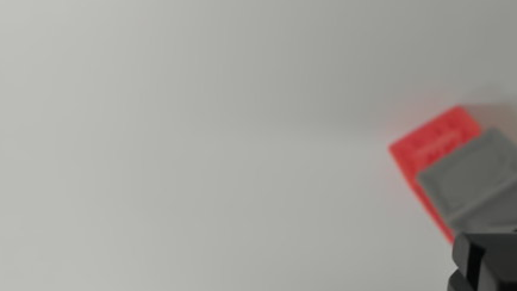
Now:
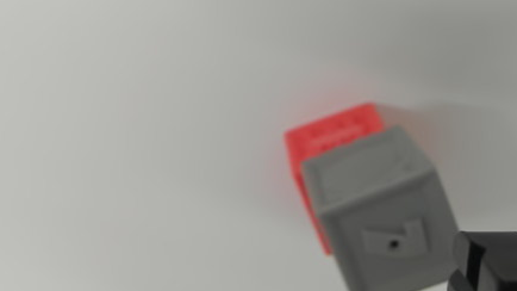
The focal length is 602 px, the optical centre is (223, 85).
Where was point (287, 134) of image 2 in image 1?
[392, 147]
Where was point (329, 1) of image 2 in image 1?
[404, 30]
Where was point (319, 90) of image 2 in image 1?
[412, 105]
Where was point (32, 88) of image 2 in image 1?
[169, 158]
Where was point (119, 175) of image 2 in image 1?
[255, 212]
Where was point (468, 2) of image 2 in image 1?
out of view
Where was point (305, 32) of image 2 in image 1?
[389, 60]
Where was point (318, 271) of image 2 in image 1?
[443, 257]
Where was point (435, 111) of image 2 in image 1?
out of view
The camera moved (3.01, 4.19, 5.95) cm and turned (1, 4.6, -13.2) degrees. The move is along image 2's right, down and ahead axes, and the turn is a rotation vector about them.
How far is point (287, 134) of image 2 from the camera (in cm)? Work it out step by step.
Match in image 1: (392, 147)
Lens distortion: small
Corrected for the turn = (392, 147) rotated by (-1, -4.6, 13.2) degrees = (322, 187)
Disparity in y = 187 - 134 = 53 px
Pixels from centre = 187 - 85 = 102 px
Depth = (focal length · move down - pixels from centre · move ahead) / disparity = (602 · 4.19 - 102 · 5.95) / 53 = (2522.38 - 606.9) / 53 = 1915.48 / 53 = 36.1 cm
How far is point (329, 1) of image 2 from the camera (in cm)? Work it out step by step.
Match in image 1: (404, 30)
Lens distortion: small
Corrected for the turn = (404, 30) rotated by (-1, -4.6, 13.2) degrees = (359, 78)
Disparity in y = 78 - 1 = 77 px
Pixels from centre = 78 - 85 = -7 px
Depth = (focal length · move down - pixels from centre · move ahead) / disparity = (602 · 4.19 - (-7) · 5.95) / 77 = (2522.38 - (-41.65)) / 77 = 2564.03 / 77 = 33.3 cm
